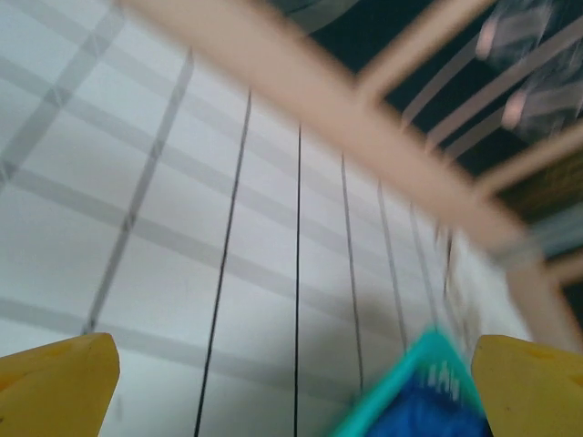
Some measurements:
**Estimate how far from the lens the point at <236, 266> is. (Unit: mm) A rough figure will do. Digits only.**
377

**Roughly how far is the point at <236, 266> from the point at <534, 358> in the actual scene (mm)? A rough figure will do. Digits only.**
321

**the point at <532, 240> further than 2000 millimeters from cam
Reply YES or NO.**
NO.

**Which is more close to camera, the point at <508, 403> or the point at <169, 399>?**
point at <508, 403>

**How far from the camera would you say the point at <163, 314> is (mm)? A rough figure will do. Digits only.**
303

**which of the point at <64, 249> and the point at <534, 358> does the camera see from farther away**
point at <64, 249>

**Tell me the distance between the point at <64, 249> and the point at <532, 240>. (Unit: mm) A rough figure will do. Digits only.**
940

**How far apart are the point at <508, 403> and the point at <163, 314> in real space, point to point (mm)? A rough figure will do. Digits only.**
274

